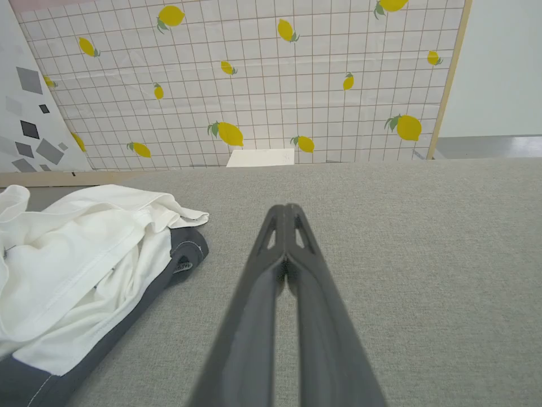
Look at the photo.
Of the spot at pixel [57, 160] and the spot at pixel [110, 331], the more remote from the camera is the spot at pixel [57, 160].
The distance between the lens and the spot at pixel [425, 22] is twenty-six inches.
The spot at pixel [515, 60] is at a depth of thirty-four inches.
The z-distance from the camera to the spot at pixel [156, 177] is eighteen inches.
